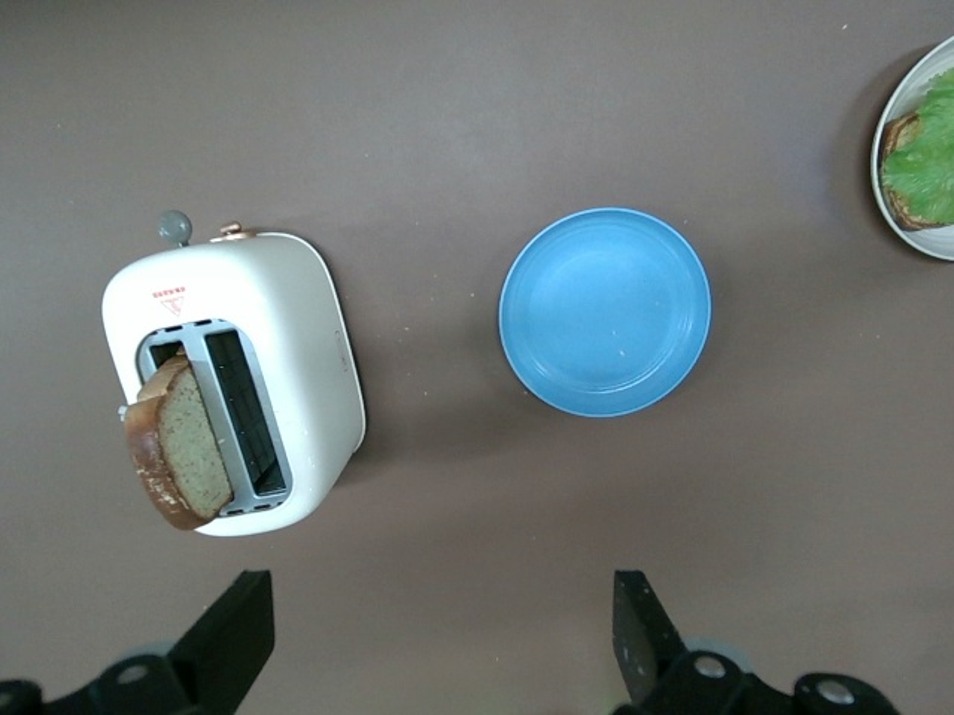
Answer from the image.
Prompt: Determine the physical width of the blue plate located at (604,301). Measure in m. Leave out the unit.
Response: 0.197

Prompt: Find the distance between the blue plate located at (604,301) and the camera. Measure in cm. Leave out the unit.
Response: 55.1

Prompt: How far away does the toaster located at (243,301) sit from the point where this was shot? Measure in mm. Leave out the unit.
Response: 401

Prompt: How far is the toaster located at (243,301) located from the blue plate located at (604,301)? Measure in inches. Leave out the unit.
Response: 12.6

